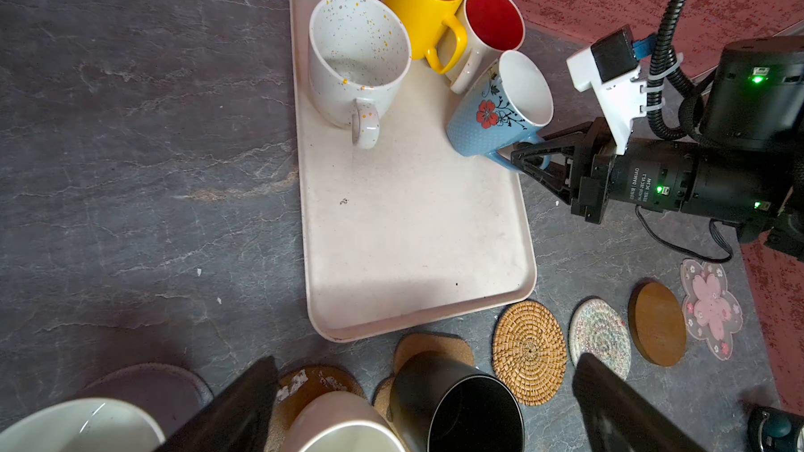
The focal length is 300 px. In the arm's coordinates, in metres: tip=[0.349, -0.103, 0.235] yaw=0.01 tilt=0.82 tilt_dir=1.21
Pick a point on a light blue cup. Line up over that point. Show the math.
Light blue cup: pixel (492, 120)
Going straight down, the gripper lands at: (340, 322)
Gap right in the picture: about 0.131 m
Gap up in the picture: about 0.185 m
Picture right, in the arm's axes = (cos(yaw), sin(yaw)) = (cos(0.01), sin(0.01)) = (1.000, 0.010)
Picture up, in the arm's axes = (-sin(yaw), cos(yaw)) = (-0.010, 1.000)
Move = gap right * picture right + gap up * picture up = 0.131 * (1.000, 0.010) + 0.185 * (-0.010, 1.000) = (0.129, 0.186) m
Goal = tip + move = (0.349, -0.103) + (0.129, 0.186) = (0.478, 0.083) m
Length of the move = sqrt(0.129^2 + 0.186^2) = 0.226 m
Already lined up (within 0.02 m)? 0.226 >= 0.02, so no
